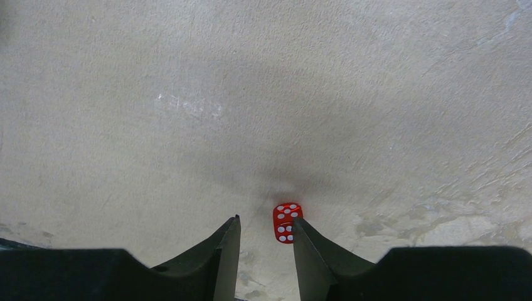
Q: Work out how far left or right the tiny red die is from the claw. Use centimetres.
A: right by 1.2 cm
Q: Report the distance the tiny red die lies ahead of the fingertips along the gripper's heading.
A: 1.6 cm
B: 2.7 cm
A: A
